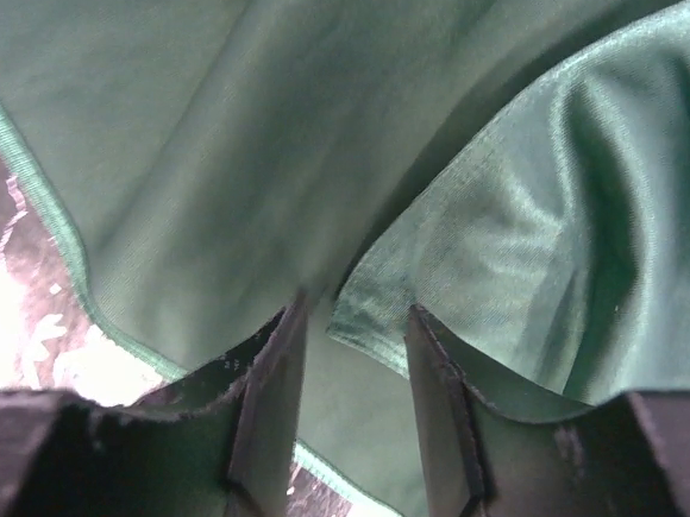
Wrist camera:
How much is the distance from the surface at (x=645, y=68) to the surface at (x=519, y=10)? 3.6 centimetres
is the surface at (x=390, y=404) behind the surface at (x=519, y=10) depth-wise yes
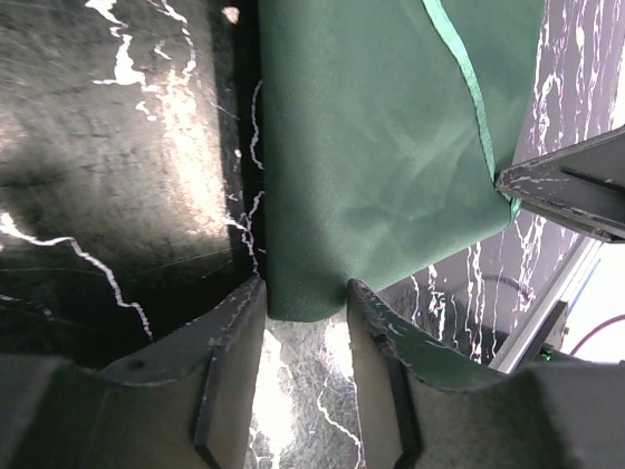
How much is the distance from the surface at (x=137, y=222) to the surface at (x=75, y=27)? 4.8 centimetres
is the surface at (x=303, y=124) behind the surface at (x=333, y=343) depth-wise no
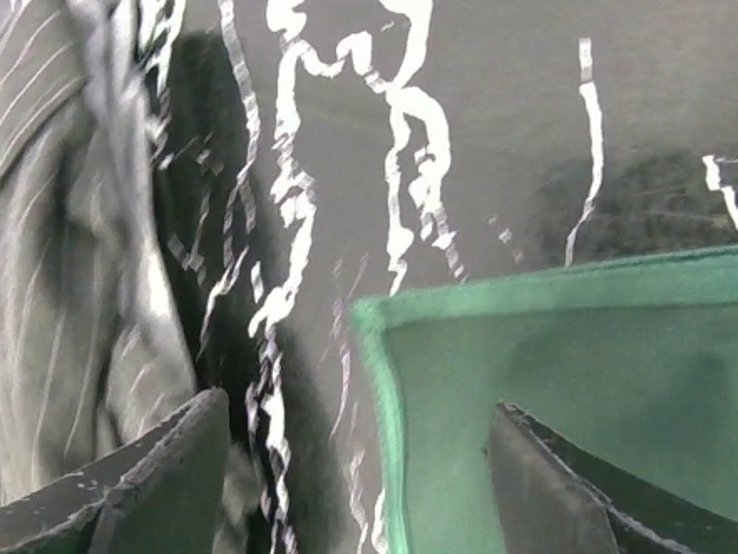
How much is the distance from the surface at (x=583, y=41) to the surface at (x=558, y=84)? 1.0 centimetres
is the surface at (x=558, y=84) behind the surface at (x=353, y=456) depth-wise no
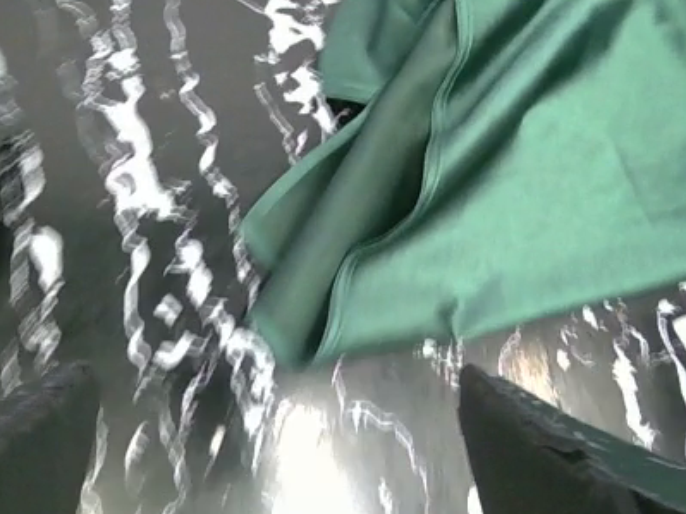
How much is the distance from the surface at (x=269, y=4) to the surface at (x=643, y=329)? 27.2 centimetres
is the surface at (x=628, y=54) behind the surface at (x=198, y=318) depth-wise yes
